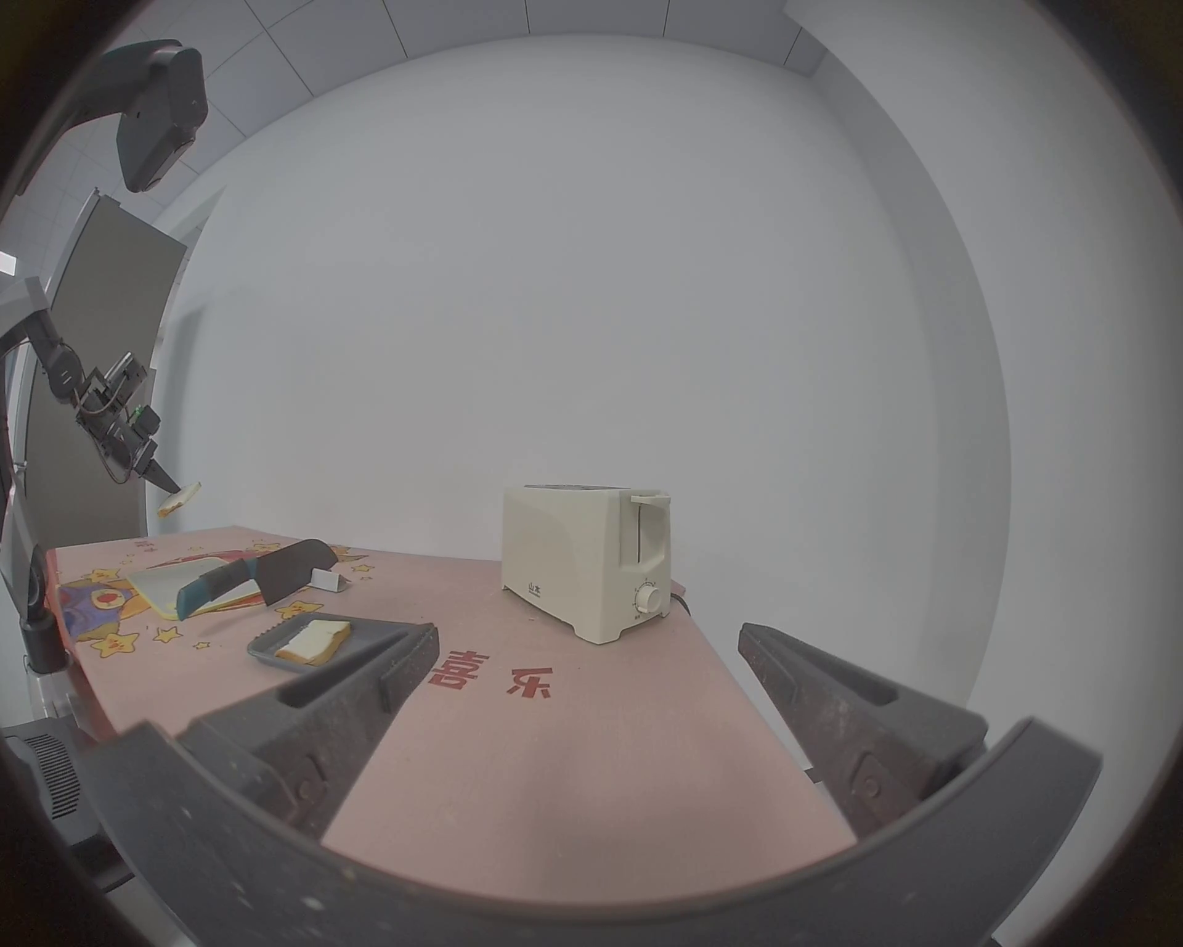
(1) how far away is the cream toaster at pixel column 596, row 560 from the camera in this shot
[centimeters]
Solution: 32.2 cm
